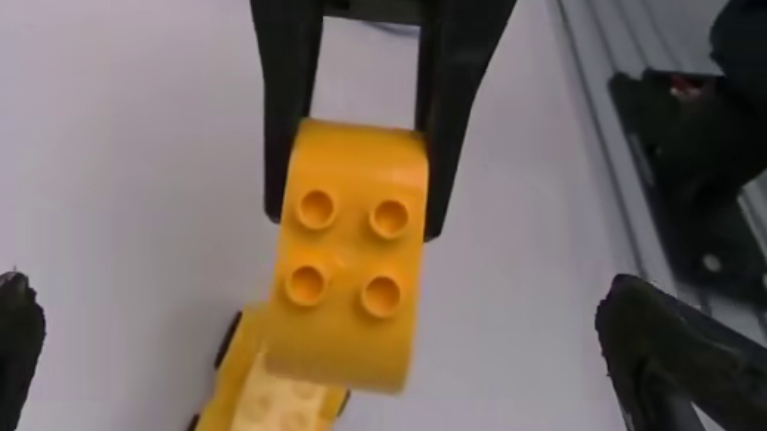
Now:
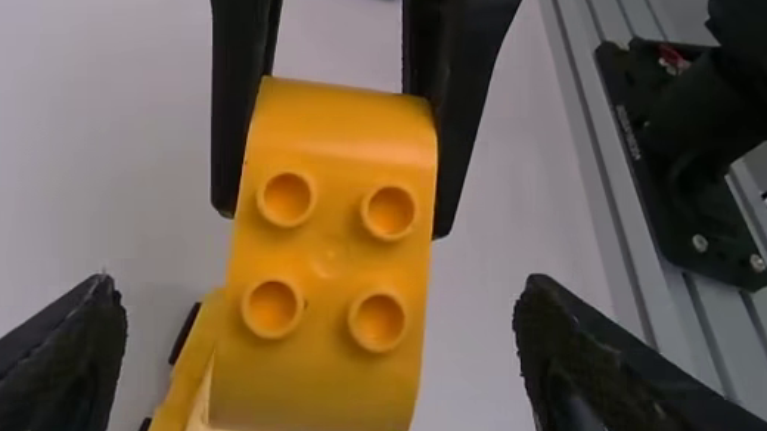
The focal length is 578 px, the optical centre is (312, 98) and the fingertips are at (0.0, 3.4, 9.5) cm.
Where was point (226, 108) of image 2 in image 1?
[274, 141]
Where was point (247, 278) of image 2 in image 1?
[289, 264]
